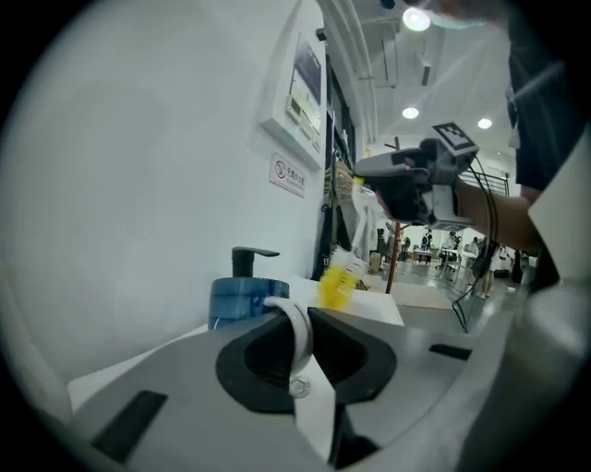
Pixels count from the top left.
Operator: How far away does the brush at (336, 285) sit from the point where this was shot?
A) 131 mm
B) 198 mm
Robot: B)
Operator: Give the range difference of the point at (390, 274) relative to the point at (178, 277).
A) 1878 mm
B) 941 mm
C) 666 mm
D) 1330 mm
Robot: C)
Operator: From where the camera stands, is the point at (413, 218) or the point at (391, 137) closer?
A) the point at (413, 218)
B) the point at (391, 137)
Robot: A)
